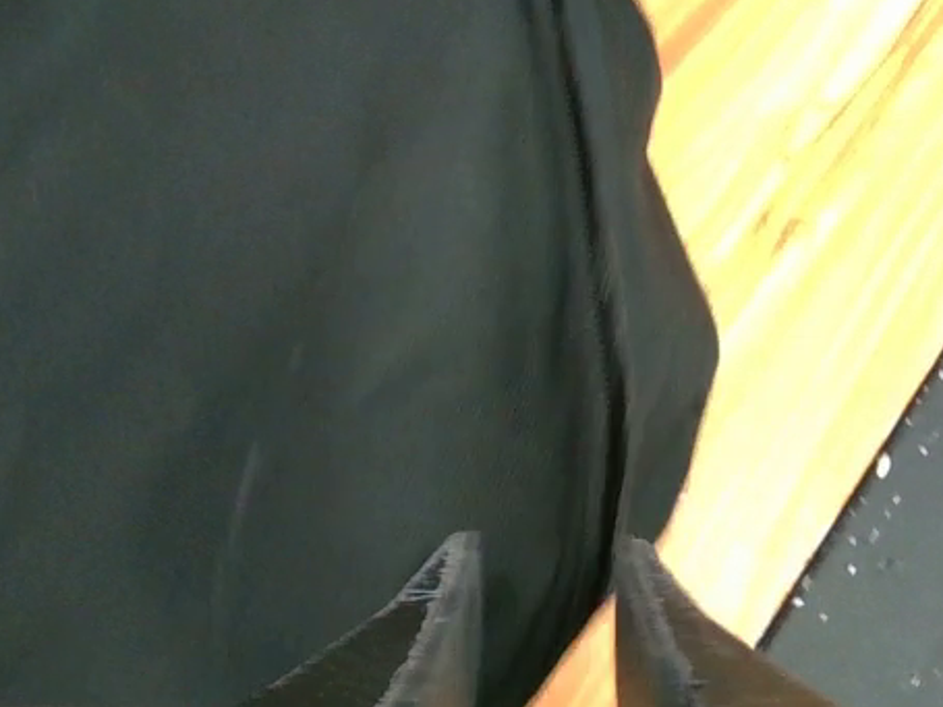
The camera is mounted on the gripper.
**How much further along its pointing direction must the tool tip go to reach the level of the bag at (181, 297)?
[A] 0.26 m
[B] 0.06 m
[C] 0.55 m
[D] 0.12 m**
D

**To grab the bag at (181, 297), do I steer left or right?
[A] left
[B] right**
A

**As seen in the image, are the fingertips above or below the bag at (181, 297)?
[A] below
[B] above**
A

